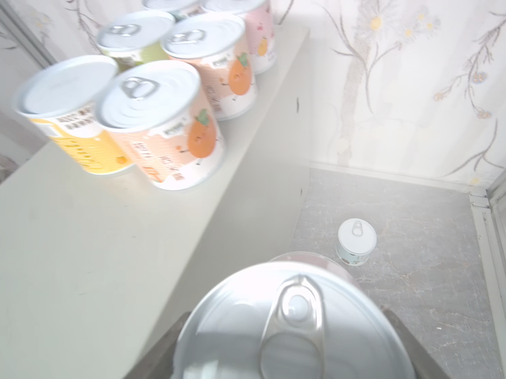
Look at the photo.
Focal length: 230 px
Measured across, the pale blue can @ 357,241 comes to 7.4 centimeters.
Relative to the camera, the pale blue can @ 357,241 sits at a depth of 46.2 centimeters.
